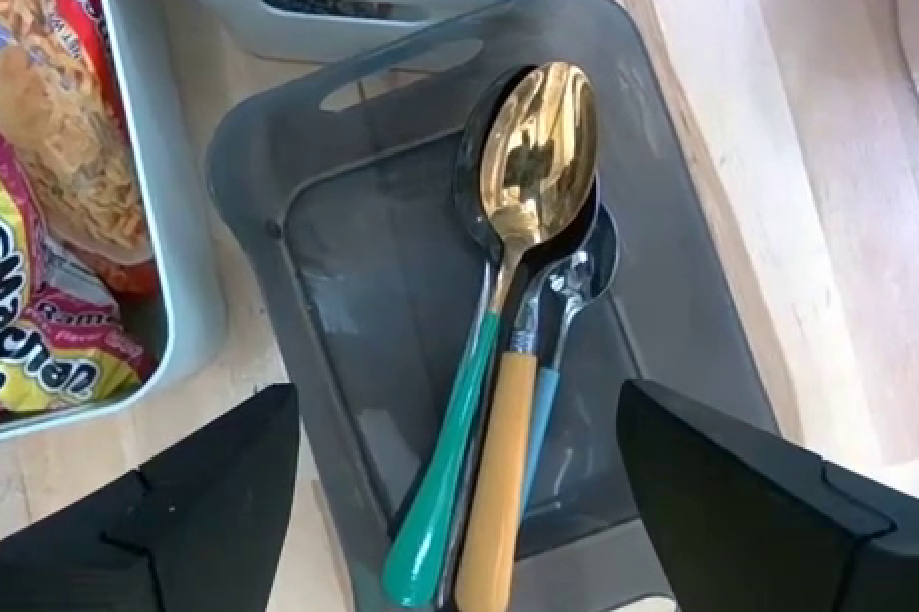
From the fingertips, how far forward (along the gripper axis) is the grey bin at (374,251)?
17.0 centimeters.

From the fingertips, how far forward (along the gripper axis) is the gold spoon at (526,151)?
13.9 centimeters.

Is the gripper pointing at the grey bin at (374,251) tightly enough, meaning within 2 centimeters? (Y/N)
N.

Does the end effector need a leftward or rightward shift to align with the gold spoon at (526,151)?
Right.

